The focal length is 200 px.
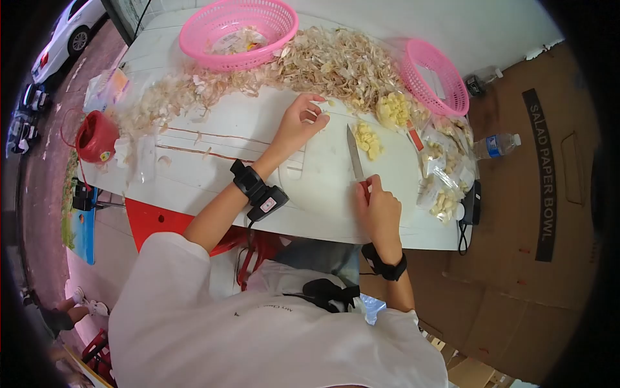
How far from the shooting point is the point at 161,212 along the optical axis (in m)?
0.501

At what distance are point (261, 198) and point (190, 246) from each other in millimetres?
139

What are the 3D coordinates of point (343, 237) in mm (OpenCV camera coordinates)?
(73, 81, 364)

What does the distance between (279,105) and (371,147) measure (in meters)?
0.206

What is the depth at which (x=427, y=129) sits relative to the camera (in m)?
0.429

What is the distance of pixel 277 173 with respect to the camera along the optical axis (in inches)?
14.04

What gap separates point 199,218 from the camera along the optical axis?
28.1 cm

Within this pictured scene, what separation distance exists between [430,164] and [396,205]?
0.629 feet

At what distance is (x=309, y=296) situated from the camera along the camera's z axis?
39.5 cm

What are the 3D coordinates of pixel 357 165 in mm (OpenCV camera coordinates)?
(100, -55, 367)

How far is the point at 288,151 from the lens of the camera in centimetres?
30.5

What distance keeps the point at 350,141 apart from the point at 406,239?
0.249m

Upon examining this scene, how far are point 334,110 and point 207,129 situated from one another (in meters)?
0.263

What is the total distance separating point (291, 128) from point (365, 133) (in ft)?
0.554

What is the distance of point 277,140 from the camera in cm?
30.4

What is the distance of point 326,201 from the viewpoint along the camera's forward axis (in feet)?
1.196

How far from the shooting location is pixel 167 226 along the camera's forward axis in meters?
0.501

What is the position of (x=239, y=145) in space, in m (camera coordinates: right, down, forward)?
(-0.123, -0.091, 0.349)
